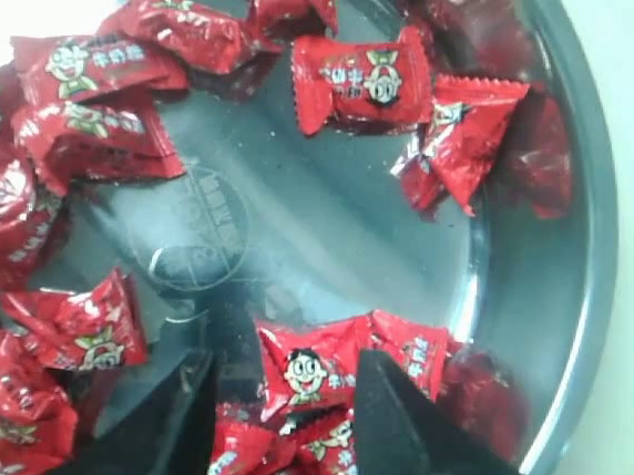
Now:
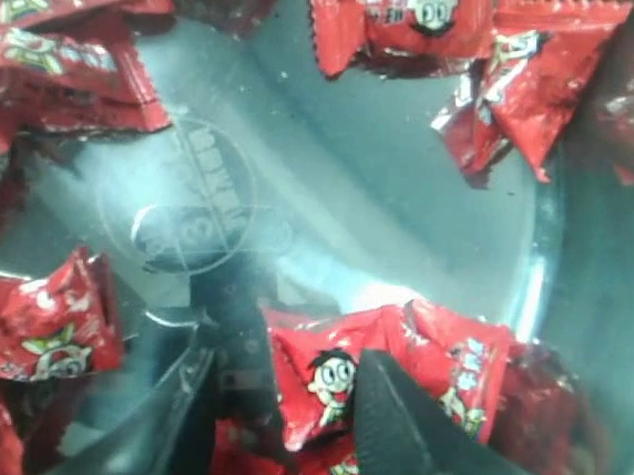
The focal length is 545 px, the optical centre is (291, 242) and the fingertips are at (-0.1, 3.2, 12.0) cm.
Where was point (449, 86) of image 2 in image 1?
[402, 142]
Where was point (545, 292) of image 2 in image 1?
[478, 303]
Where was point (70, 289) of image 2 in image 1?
[110, 299]
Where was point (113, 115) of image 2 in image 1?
[141, 166]
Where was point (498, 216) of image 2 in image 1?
[441, 243]
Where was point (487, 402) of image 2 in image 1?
[431, 385]
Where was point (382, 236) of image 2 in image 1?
[351, 258]
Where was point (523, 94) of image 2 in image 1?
[451, 151]
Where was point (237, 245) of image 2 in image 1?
[236, 266]
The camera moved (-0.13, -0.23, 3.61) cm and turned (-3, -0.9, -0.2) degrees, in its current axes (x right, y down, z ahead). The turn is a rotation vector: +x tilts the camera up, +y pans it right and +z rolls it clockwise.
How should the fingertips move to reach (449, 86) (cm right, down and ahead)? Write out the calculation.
In image 1: (402, 142)
Lens distortion: small
Corrected for the turn = (402, 142) rotated by (3, 0.9, 0.2) degrees = (413, 112)
Parallax in x = 413 − 449 = -36 px
Pixels from centre = 413 − 291 = 122 px
Depth = (focal length × move right − pixels from centre × move ahead) / parallax = (545 × (-0.13) − 122 × 3.61) / (-36) = (-70.85 − 440.42) / (-36) = -511.27 / (-36) = 14.2 cm
Right of the camera = (x − centre x) × depth / focal length = (449 − 291) × 14.2 / 545 = 4.1 cm
Down from the camera = (y − centre y) × depth / focal length = (86 − 242) × 14.2 / 545 = -4.1 cm
From the fingertips = (right, down, depth) − fingertips = (4.1, -4.1, 14.2) − (-0.1, 3.2, 12.0) = (4.2, -7.3, 2.2) cm
Would closing now pinch that exact spot? no
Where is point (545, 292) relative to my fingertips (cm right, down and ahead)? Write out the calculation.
In image 1: (478, 303)
Lens distortion: small
Corrected for the turn = (478, 303) rotated by (3, 0.9, 0.2) degrees = (487, 275)
Parallax in x = 487 − 545 = -58 px
Pixels from centre = 487 − 291 = 196 px
Depth = (focal length × move right − pixels from centre × move ahead) / parallax = (545 × (-0.13) − 196 × 3.61) / (-58) = (-70.85 − 707.56) / (-58) = -778.41 / (-58) = 13.4 cm
Right of the camera = (x − centre x) × depth / focal length = (545 − 291) × 13.4 / 545 = 6.2 cm
Down from the camera = (y − centre y) × depth / focal length = (292 − 242) × 13.4 / 545 = 1.2 cm
From the fingertips = (right, down, depth) − fingertips = (6.2, 1.2, 13.4) − (-0.1, 3.2, 12.0) = (6.3, -2.0, 1.4) cm
Would closing now pinch that exact spot? no
